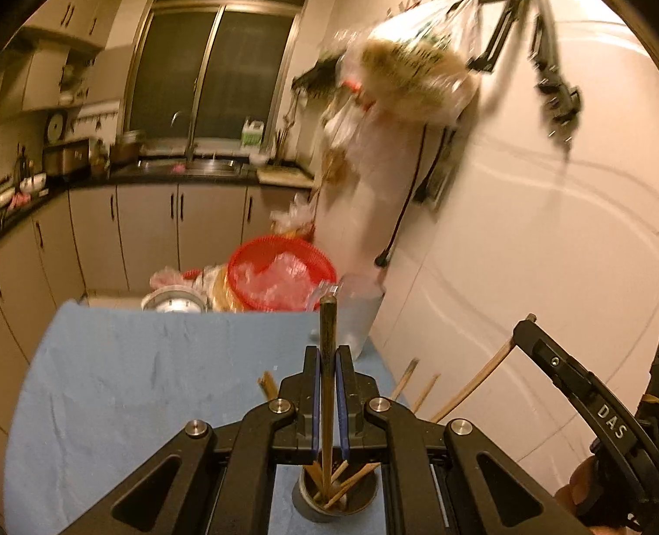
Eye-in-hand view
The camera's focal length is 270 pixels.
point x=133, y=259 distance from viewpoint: 124 cm
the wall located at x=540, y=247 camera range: 30 cm
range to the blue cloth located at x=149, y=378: 32 cm
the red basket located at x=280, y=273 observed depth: 74 cm
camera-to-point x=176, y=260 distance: 134 cm
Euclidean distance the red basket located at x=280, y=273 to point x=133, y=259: 112 cm
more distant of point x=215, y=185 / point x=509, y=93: Point x=215, y=185
